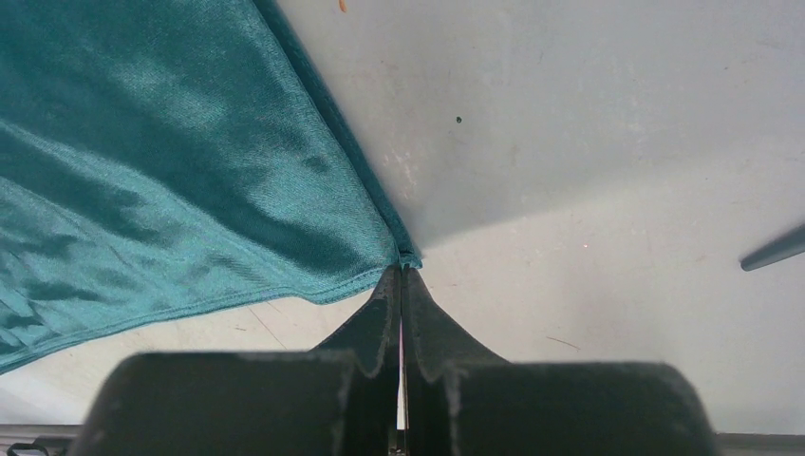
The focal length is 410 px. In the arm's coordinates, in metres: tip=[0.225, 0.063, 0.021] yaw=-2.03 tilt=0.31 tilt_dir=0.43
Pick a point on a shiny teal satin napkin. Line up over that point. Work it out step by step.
Shiny teal satin napkin: at (194, 203)
Going straight down, the gripper lands at: (407, 256)
Error right in the picture: about -0.085 m
Error up in the picture: about 0.014 m
Picture right, in the arm's axes = (cos(yaw), sin(yaw)) = (cos(-2.03), sin(-2.03)) = (-0.443, -0.896)
Picture up, in the arm's axes = (-sin(yaw), cos(yaw)) = (0.896, -0.443)
Move = error right * picture right + error up * picture up = -0.085 * (-0.443, -0.896) + 0.014 * (0.896, -0.443) = (0.050, 0.070) m
New position = tip + move = (0.225, 0.063) + (0.050, 0.070) = (0.275, 0.133) m
Distance to move = sqrt(0.050^2 + 0.070^2) = 0.086 m
Lined up to begin with (within 0.02 m)? 0.086 >= 0.02, so no
